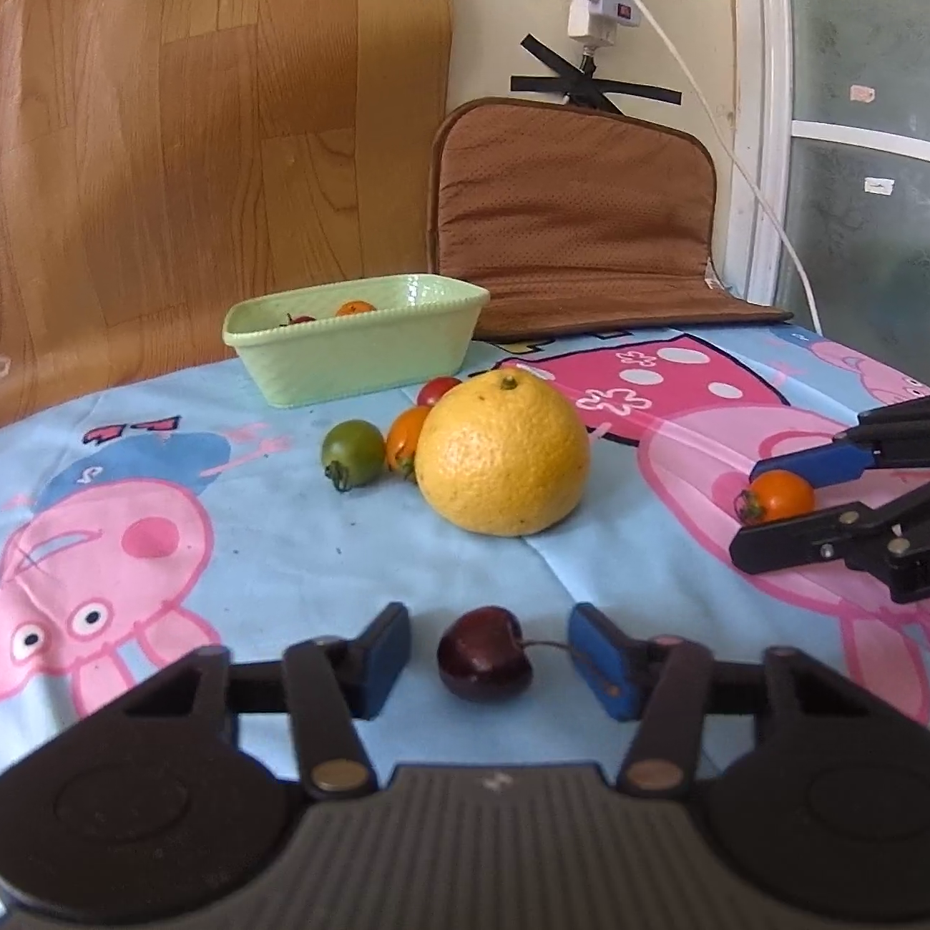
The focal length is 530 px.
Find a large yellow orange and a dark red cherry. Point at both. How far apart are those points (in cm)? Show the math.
Large yellow orange: at (503, 456), depth ≈ 17.9 cm
Dark red cherry: at (483, 652), depth ≈ 13.8 cm
Offset in the image plane ≈ 5.5 cm
Depth offset = 17.9 − 13.8 = 4.1 cm
Straight-line distance = √(offset in the image plane² + depth offset²) = √(5.5² + 4.1²) = 6.9 cm
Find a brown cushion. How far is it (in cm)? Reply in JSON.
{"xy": [576, 214], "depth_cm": 52.3}
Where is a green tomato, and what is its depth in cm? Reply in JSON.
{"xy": [353, 444], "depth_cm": 22.5}
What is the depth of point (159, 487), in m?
0.24
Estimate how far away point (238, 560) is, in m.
0.19
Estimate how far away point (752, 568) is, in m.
0.18
